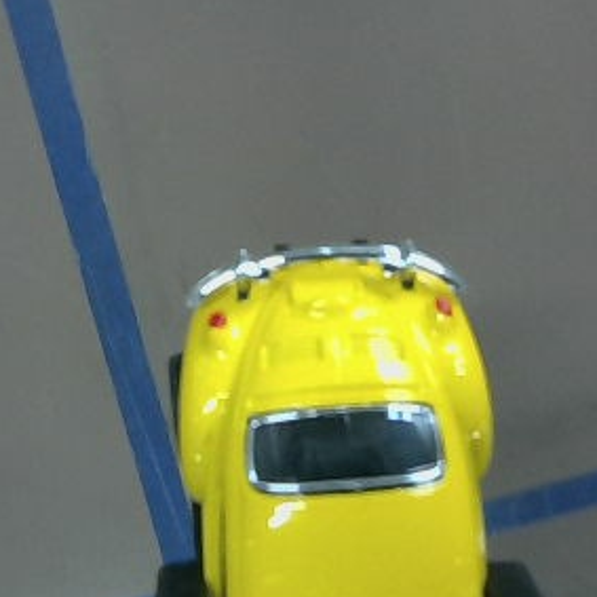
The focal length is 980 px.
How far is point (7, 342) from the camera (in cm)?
24.0
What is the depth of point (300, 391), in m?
0.14
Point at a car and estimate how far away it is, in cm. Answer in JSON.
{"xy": [334, 391], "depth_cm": 13.7}
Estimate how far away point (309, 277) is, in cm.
14.9
